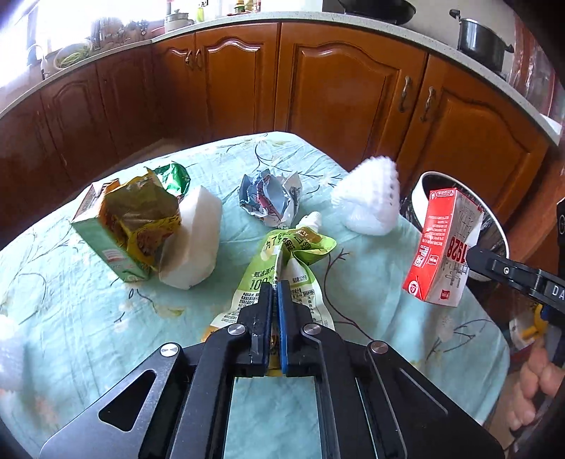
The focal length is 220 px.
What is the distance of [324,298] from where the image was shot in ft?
0.564

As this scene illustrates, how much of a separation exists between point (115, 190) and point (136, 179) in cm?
1.6

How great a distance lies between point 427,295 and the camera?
0.129m

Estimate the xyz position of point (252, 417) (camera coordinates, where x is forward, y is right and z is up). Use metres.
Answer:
(0.106, -0.013, -0.124)

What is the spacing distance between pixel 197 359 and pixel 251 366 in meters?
0.020

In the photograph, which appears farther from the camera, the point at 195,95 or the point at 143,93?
the point at 143,93

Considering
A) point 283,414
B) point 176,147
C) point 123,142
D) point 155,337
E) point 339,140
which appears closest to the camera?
point 283,414

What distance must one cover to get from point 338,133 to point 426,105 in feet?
0.995

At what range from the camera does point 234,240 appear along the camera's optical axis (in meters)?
0.206

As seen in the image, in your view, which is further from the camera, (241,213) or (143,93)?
(143,93)

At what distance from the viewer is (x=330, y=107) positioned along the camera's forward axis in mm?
576

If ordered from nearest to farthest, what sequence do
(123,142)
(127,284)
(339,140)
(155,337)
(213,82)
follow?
(155,337) → (127,284) → (339,140) → (213,82) → (123,142)

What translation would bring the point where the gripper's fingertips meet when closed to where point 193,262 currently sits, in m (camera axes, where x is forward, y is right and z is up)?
(0.012, -0.054, 0.014)

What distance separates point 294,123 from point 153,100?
0.979m

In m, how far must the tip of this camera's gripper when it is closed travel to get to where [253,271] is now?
0.017

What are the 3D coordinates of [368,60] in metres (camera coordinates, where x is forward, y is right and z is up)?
(0.405, 0.260, 0.462)

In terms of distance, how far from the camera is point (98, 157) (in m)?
0.925

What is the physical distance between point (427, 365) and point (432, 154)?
57.8cm

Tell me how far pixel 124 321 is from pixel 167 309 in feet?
0.141

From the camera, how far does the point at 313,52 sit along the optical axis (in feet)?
1.559

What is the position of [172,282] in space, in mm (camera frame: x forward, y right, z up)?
(152, -76, -39)

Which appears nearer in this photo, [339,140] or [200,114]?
[339,140]

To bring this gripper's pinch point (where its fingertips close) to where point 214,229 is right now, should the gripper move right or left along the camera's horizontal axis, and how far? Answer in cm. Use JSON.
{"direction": "left", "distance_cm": 4.5}

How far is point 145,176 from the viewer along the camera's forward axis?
126mm

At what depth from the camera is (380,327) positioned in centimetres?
15.1

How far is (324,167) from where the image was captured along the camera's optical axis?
0.957 feet

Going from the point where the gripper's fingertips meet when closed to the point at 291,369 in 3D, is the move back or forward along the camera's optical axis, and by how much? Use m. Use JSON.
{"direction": "back", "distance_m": 0.066}
